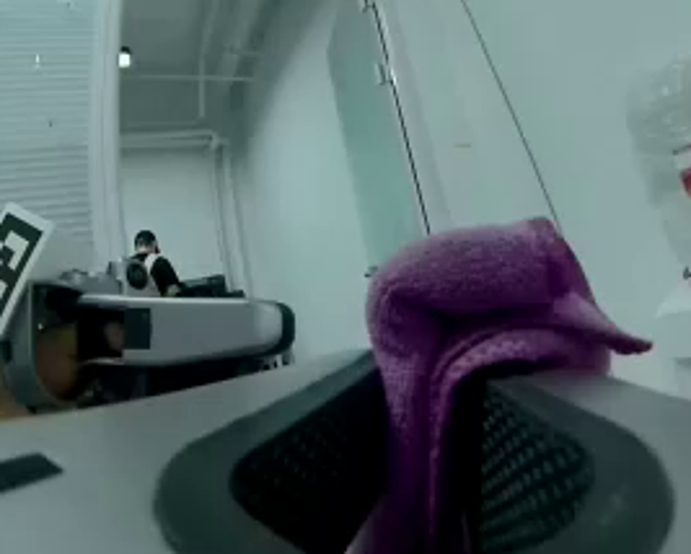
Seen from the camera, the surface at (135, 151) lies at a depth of 4317mm.
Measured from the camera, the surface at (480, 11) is 1113mm away.
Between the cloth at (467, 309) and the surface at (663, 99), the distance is 780mm.
